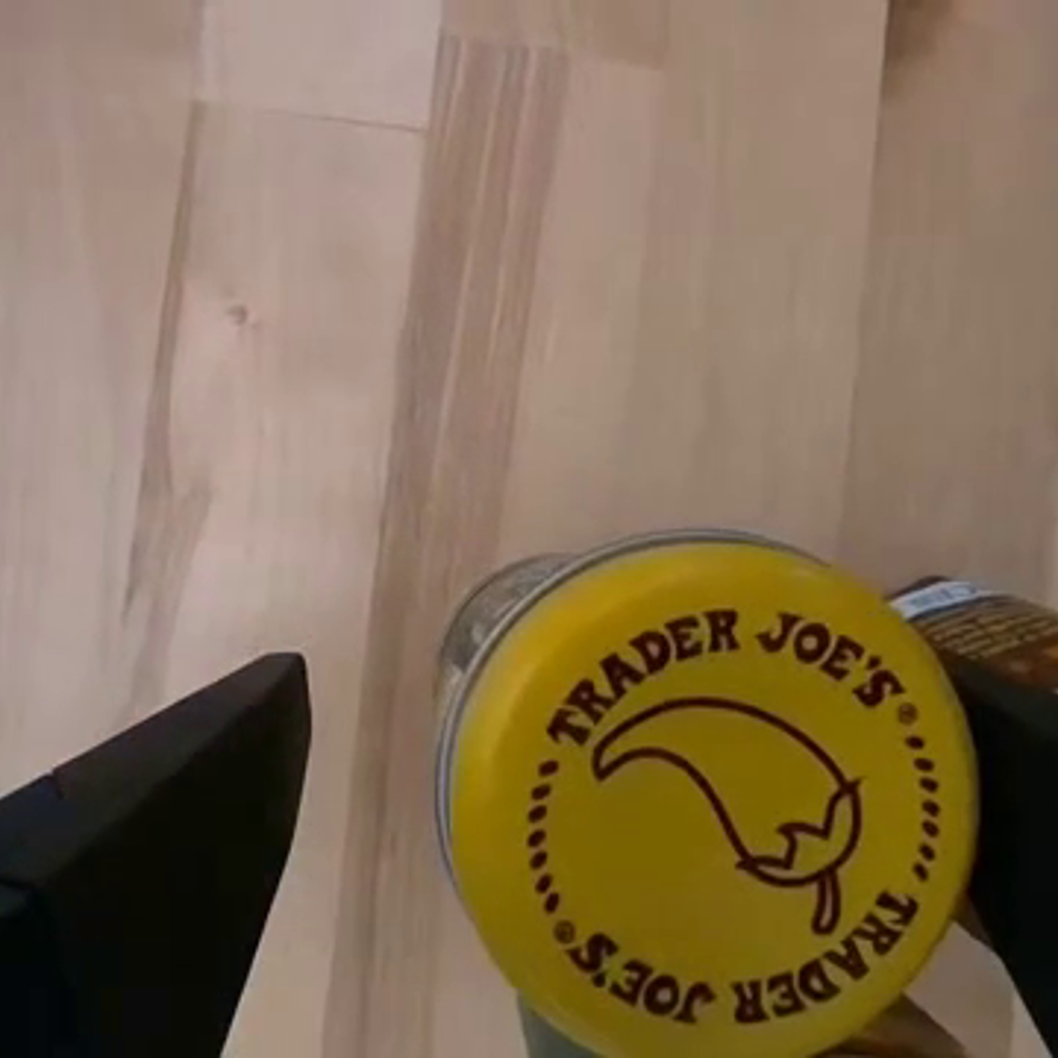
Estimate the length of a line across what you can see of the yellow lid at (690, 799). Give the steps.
True size ≈ 4.7 cm
Edge pixels: (451, 799), (974, 799)
Apparent size = 974 - 451 = 523 px
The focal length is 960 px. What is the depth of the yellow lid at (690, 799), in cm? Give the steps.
Depth = focal length * true size / apparent size = 960 * 4.7 / 523 = 8.6 cm
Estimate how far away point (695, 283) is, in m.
0.195
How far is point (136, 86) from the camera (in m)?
0.187
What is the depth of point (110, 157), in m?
0.186
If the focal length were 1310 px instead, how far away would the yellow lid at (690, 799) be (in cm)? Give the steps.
Depth = focal length * true size / apparent size = 1310 * 4.7 / 523 = 11.8 cm
